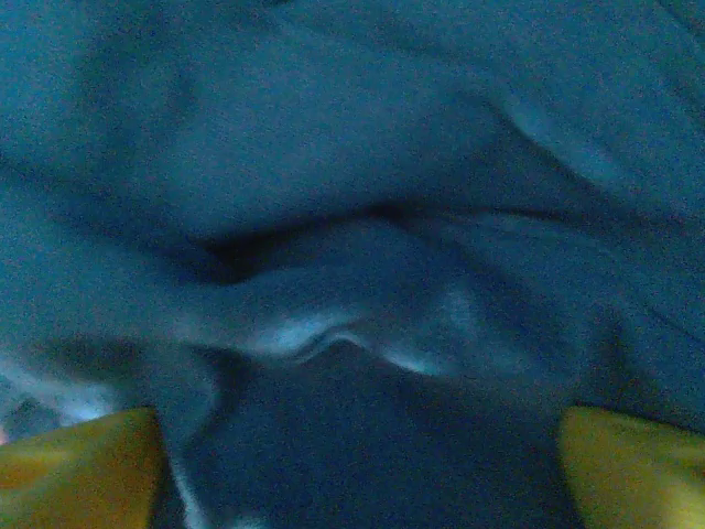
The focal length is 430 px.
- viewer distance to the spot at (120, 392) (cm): 9.3
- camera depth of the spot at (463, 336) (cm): 8.5
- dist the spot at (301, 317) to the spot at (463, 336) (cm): 3.2
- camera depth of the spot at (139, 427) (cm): 8.4
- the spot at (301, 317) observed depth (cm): 8.5
